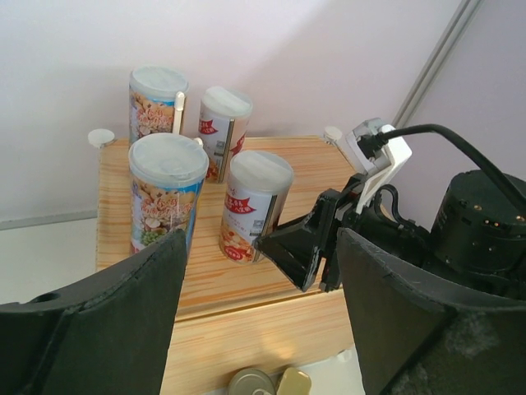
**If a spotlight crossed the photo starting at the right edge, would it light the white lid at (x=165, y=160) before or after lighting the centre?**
after

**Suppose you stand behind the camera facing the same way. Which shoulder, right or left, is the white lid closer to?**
left

